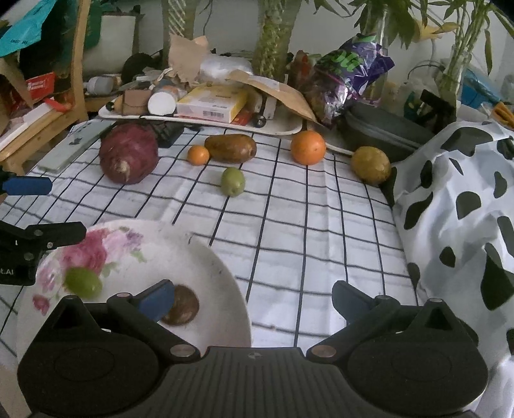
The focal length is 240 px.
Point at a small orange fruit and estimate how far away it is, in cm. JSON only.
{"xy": [307, 144], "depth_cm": 31.9}
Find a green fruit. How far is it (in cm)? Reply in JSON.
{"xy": [233, 179], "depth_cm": 27.3}
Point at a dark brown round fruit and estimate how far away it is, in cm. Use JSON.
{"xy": [186, 305], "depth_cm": 16.7}
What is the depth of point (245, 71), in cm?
43.6
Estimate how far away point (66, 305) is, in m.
0.06
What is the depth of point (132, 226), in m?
0.20
